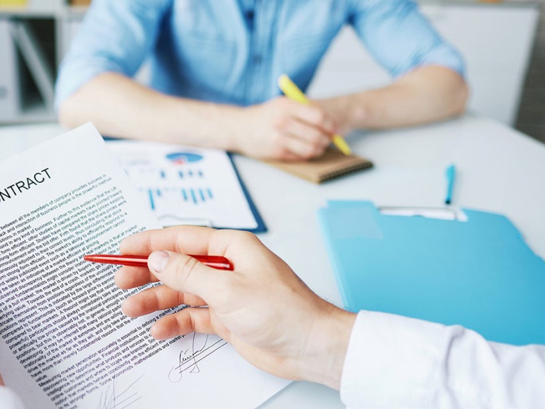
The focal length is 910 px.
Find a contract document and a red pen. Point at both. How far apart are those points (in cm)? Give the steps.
Contract document: pixel (81, 316), depth ≈ 68.3 cm
Red pen: pixel (144, 260), depth ≈ 69.8 cm
Gap across the image ≈ 6.2 cm
Depth gap = 69.8 - 68.3 = 1.5 cm
Distance = √(gap across the image² + depth gap²) = √(6.2² + 1.5²) = 6.4 cm
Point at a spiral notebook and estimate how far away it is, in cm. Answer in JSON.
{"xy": [325, 167], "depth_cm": 104.6}
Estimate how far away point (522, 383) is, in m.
0.649
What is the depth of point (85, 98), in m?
1.141
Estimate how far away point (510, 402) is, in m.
0.641
